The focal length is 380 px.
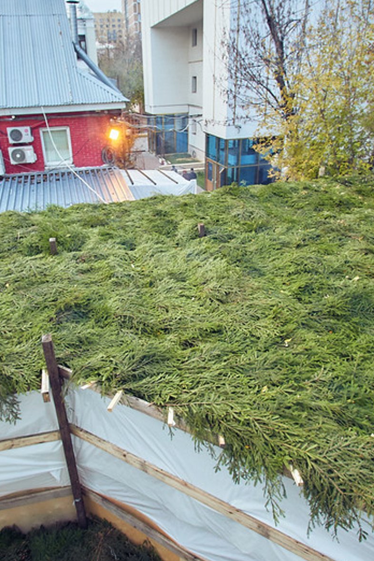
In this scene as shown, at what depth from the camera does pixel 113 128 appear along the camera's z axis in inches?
373

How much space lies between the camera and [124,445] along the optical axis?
2690 millimetres

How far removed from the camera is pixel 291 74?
11.0m

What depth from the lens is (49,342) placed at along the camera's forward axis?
2382mm

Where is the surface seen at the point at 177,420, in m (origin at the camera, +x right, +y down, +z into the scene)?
(-0.06, 0.83, 2.28)

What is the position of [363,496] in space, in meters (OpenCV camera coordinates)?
(0.81, 0.99, 1.87)

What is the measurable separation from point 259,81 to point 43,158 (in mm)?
7767

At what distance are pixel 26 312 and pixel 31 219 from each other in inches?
89.1

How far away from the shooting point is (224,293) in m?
3.37

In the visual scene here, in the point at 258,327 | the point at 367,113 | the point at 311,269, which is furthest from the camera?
the point at 367,113

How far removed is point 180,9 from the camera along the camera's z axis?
54.8ft

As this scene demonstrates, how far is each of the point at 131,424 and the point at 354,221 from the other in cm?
388

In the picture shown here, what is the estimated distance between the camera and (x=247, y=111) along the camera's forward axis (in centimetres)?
1405

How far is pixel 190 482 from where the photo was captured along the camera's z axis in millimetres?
2533

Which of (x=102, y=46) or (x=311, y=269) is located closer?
(x=311, y=269)

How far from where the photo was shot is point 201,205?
5469 mm

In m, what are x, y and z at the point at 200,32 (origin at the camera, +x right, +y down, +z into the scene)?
(0.70, -13.97, 20.99)

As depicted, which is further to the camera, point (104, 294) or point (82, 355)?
point (104, 294)

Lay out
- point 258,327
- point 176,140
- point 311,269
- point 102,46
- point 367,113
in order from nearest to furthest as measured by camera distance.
point 258,327, point 311,269, point 367,113, point 176,140, point 102,46

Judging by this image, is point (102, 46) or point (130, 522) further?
point (102, 46)

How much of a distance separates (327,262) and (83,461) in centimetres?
292

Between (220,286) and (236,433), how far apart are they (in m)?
1.53

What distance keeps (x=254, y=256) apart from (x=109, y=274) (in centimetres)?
157
